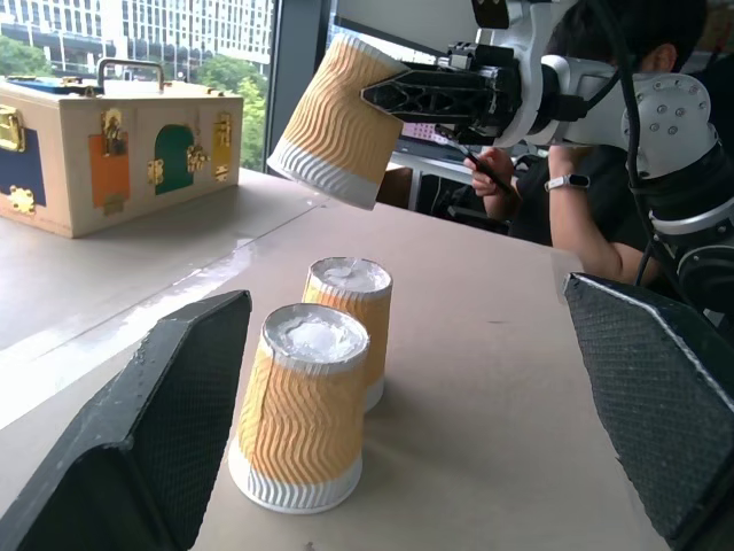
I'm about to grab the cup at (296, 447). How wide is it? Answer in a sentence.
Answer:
The real width of the cup at (296, 447) is roughly 60 mm.
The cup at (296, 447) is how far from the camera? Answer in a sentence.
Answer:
The cup at (296, 447) lies at roughly 214 mm from the camera.
